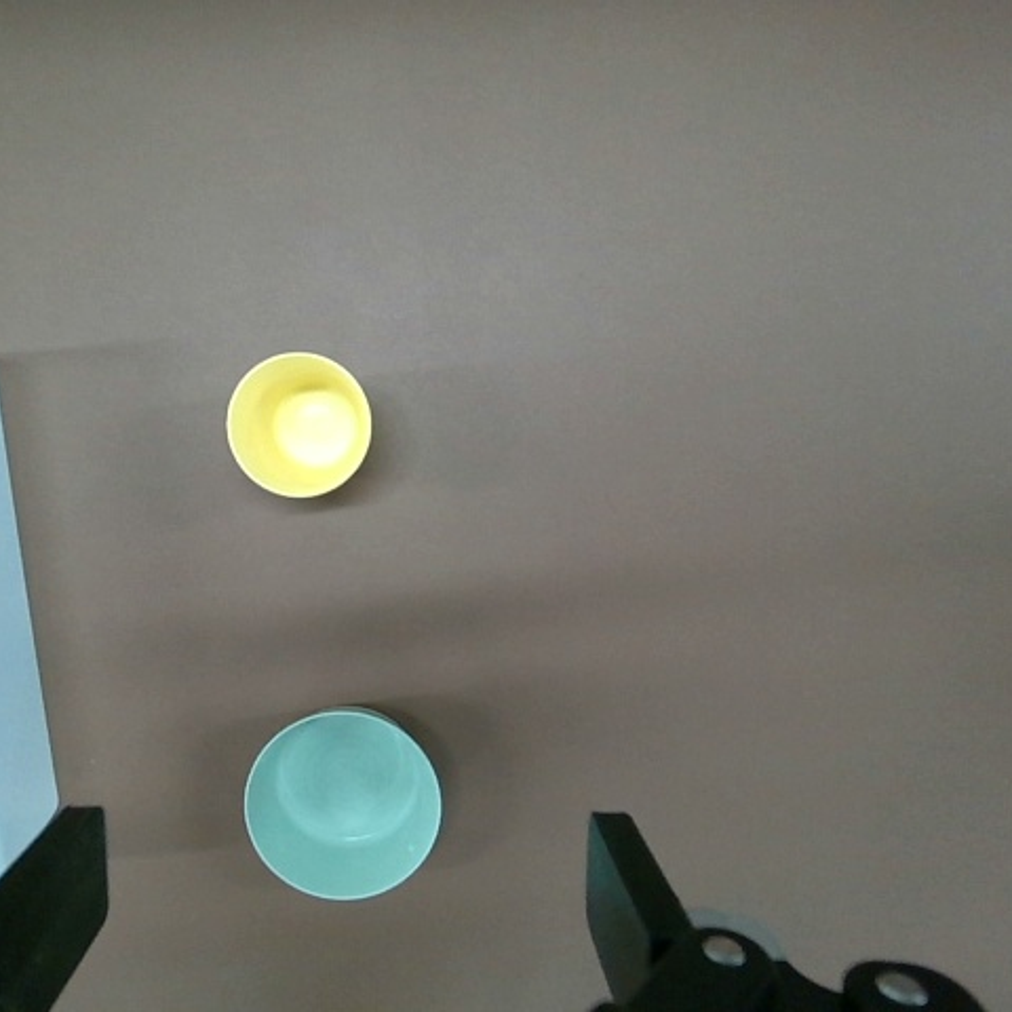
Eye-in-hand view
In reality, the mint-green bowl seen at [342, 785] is 12 cm wide.
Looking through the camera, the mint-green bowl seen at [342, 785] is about 53 cm away.
